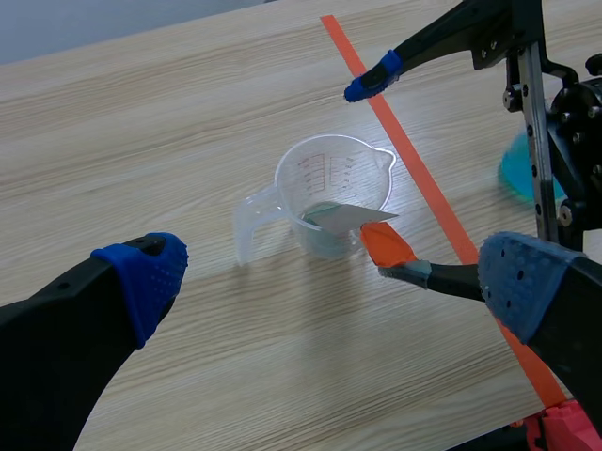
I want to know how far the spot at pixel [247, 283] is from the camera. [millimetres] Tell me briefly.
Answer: The spot at pixel [247, 283] lies at roughly 350 mm from the camera.
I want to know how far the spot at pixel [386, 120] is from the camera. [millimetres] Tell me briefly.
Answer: The spot at pixel [386, 120] lies at roughly 433 mm from the camera.
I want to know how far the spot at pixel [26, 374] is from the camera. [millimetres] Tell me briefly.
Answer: The spot at pixel [26, 374] lies at roughly 64 mm from the camera.
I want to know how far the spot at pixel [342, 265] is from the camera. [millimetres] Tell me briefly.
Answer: The spot at pixel [342, 265] lies at roughly 354 mm from the camera.
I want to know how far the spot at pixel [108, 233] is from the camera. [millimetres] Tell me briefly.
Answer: The spot at pixel [108, 233] lies at roughly 380 mm from the camera.
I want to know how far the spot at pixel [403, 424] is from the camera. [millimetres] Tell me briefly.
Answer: The spot at pixel [403, 424] lies at roughly 293 mm from the camera.
